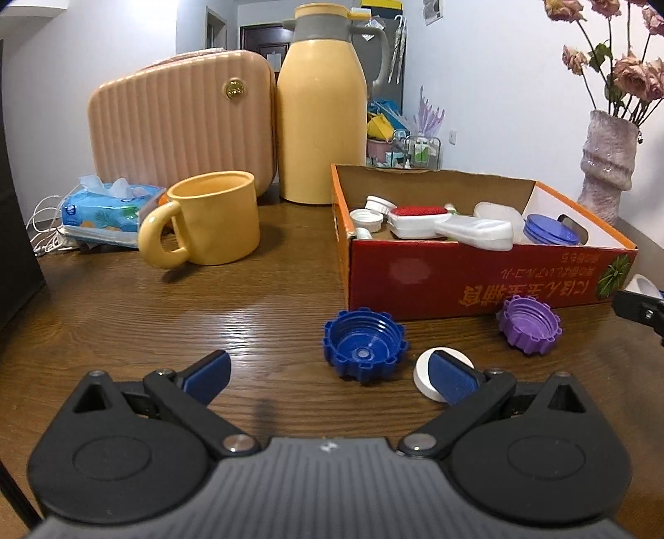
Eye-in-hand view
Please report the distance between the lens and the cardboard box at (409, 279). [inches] approximately 8.3 in
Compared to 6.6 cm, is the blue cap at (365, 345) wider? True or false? false
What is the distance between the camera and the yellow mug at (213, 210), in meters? approximately 0.276 m
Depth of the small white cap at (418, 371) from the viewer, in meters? approximately 0.183 m
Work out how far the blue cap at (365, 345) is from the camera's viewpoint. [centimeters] approximately 20.7 cm
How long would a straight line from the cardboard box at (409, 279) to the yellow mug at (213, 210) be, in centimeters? approximately 19.0 cm
